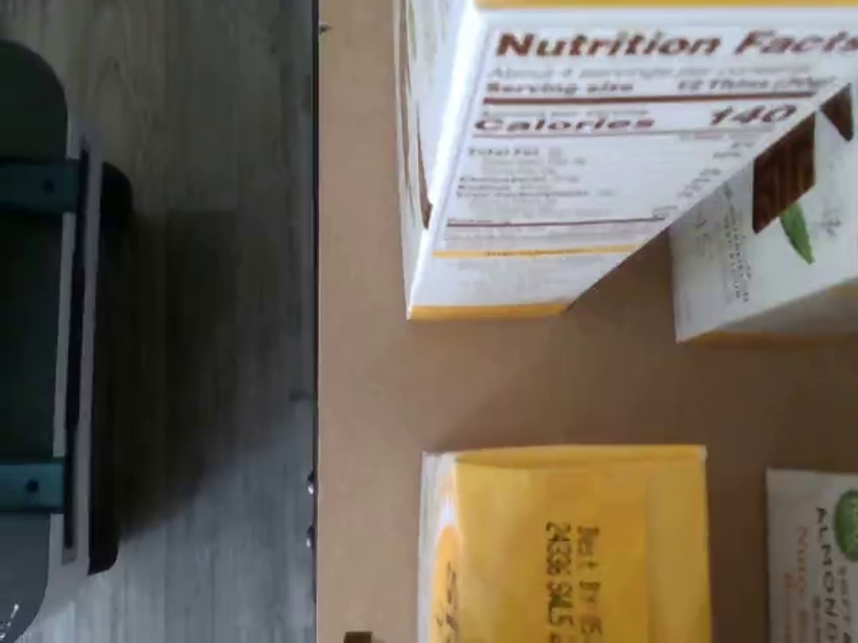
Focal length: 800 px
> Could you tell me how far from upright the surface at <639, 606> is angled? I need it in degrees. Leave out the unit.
82
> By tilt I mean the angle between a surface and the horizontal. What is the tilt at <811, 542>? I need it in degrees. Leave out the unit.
87
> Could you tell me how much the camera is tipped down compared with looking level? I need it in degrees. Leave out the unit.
80
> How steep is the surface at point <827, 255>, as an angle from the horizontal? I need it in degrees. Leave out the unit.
88
